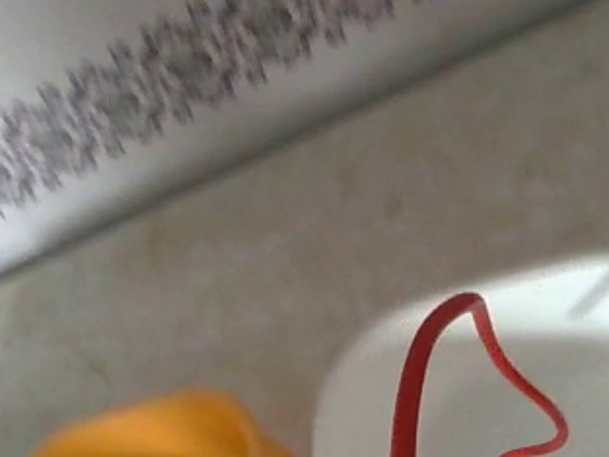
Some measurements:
The estimated depth of pixel x=226, y=345 from the camera is 45.4 centimeters.
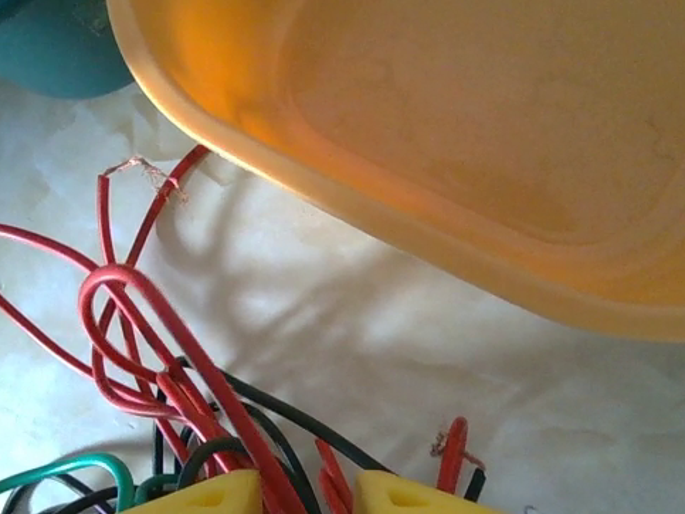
The estimated depth of pixel x=305, y=6 from the camera is 17.8 centimeters.
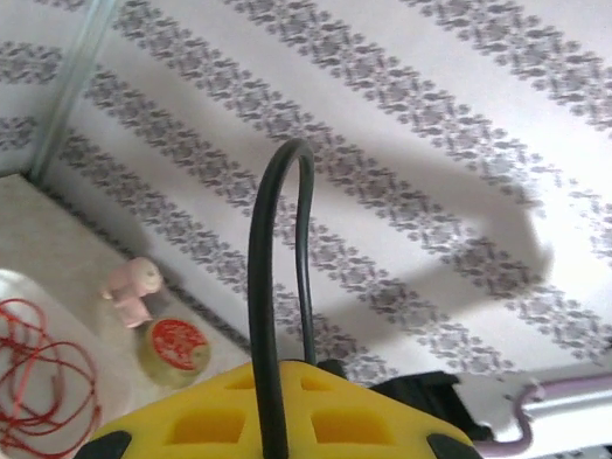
The estimated depth of pixel x=551, y=71 from the camera is 61.2 centimeters.
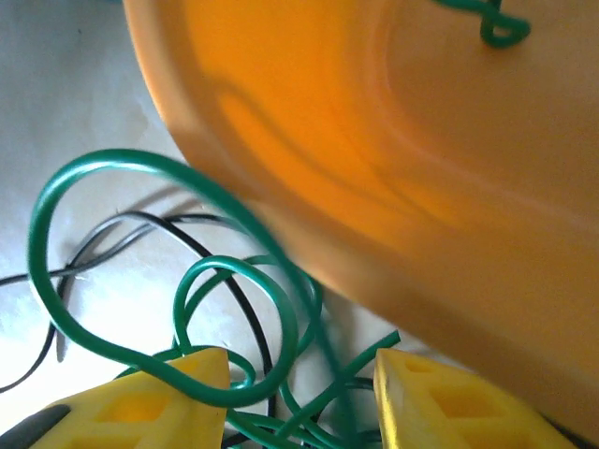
The estimated depth of pixel x=489, y=199 from the camera is 8.7 centimeters.
